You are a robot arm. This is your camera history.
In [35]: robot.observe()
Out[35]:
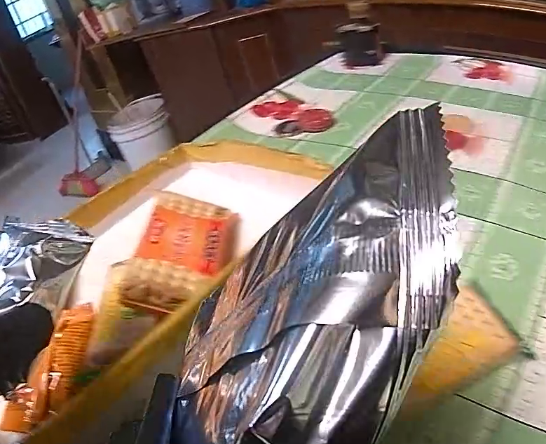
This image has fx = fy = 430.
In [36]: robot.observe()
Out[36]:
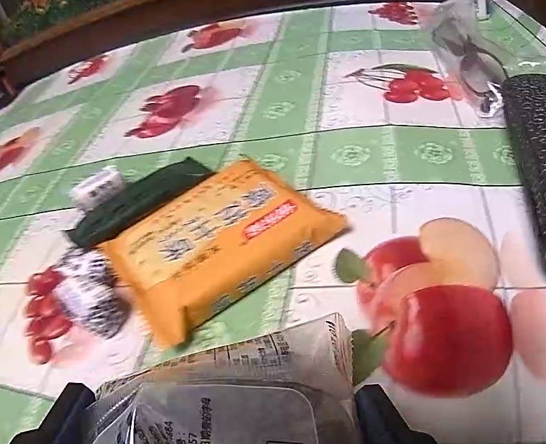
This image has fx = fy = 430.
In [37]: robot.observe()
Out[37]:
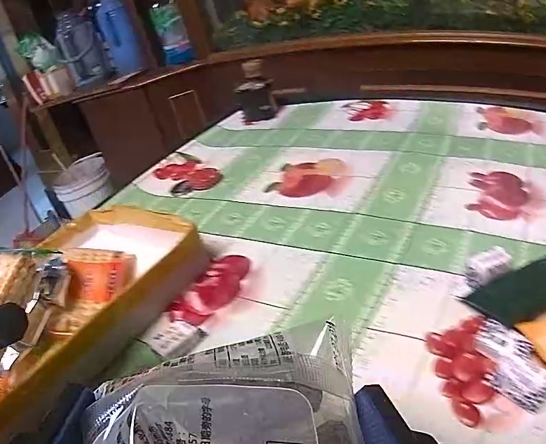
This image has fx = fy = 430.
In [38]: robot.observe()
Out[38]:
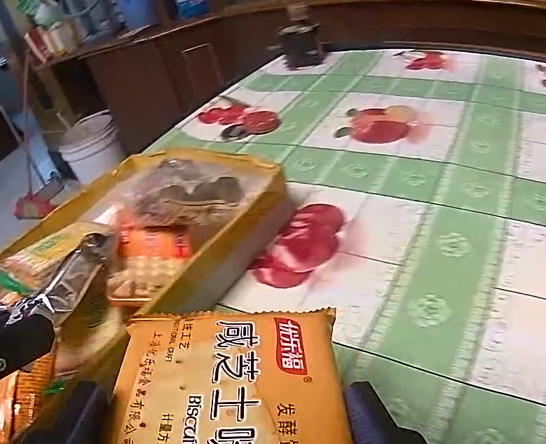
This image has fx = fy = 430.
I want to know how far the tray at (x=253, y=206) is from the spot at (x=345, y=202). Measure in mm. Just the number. 85
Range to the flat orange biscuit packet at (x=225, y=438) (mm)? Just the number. 93
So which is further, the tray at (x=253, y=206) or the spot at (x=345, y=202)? spot at (x=345, y=202)
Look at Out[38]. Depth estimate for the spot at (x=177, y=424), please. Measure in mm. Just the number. 96
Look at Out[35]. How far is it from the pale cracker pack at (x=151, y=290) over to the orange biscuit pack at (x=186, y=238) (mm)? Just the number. 52
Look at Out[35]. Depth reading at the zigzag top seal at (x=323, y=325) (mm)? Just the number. 82
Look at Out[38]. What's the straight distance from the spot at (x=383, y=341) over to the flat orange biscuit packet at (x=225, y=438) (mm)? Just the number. 150
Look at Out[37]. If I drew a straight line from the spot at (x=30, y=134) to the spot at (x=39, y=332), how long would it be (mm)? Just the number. 2319
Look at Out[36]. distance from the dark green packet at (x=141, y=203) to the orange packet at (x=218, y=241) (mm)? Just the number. 72
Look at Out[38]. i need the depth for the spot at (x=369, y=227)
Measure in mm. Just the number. 301
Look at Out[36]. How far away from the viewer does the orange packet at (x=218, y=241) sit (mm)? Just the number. 194
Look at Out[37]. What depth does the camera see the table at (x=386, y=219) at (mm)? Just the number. 376
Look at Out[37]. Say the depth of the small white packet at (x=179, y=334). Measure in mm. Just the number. 311
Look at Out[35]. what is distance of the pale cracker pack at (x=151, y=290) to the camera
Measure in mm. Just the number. 244
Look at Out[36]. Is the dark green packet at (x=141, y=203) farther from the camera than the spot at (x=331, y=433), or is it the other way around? dark green packet at (x=141, y=203)
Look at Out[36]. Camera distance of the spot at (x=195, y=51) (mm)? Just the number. 468
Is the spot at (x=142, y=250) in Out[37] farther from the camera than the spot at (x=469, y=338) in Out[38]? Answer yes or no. yes
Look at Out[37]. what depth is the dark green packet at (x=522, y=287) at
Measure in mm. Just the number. 258
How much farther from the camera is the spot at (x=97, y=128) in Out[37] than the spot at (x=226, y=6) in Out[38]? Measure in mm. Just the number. 350
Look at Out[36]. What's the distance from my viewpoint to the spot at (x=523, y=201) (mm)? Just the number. 199
